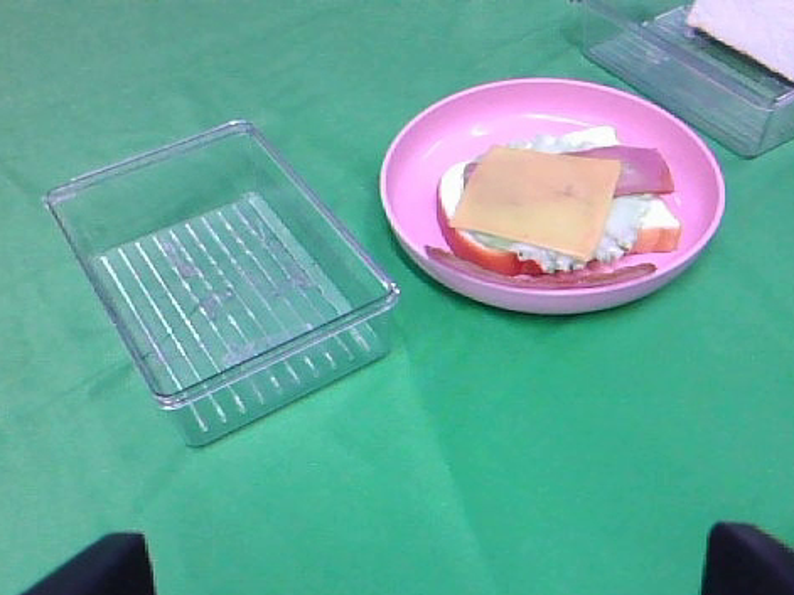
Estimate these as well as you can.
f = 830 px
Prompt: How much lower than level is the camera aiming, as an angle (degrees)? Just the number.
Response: 46

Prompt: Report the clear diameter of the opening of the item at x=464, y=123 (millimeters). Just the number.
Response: 198

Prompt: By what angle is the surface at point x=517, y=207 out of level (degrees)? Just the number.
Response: 4

